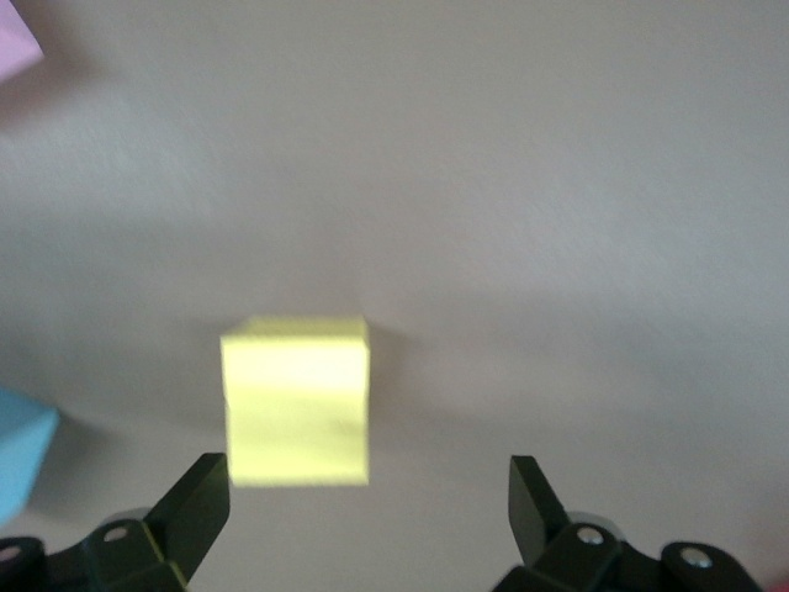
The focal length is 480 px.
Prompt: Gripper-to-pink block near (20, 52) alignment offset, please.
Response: 0.173m left, then 0.176m up

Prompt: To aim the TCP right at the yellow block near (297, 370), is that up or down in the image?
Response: Up

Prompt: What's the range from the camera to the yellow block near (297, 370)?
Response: 0.201m

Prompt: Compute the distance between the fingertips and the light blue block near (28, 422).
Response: 0.190m

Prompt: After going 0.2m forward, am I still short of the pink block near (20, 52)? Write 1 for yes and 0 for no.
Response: 0

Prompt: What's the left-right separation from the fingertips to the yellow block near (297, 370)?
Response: 0.032m left

